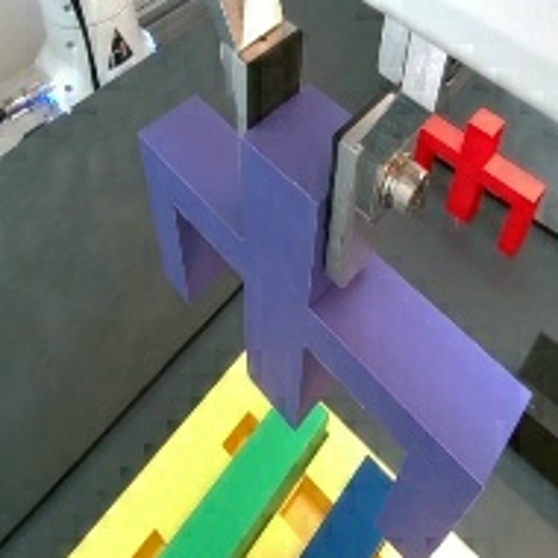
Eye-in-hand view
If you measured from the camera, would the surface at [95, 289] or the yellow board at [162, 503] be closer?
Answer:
the yellow board at [162, 503]
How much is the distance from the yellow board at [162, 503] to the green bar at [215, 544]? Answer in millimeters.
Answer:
roughly 63 mm
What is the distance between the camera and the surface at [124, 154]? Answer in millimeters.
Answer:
roughly 455 mm
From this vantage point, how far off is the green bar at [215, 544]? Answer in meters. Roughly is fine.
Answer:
roughly 0.31 m
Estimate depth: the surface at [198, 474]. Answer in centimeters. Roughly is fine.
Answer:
roughly 37 cm
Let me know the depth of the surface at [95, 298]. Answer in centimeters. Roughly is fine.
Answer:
roughly 44 cm
